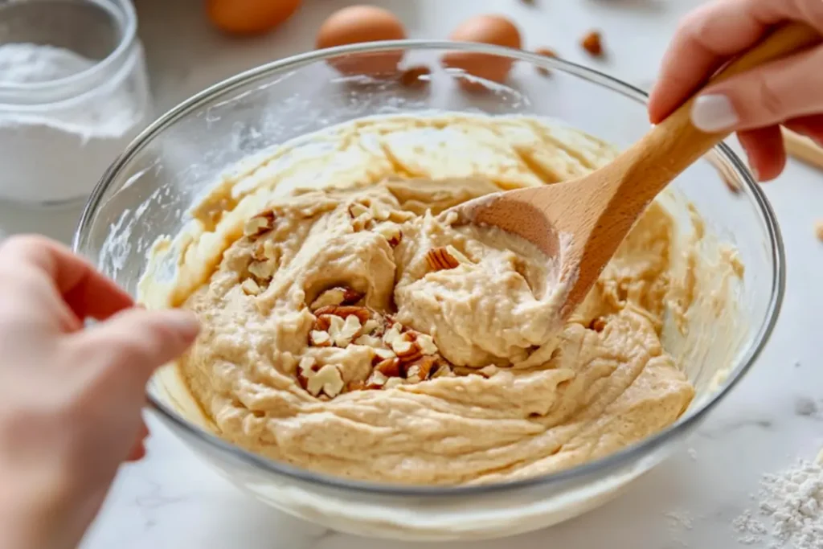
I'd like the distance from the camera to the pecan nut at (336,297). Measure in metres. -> 0.562 metres
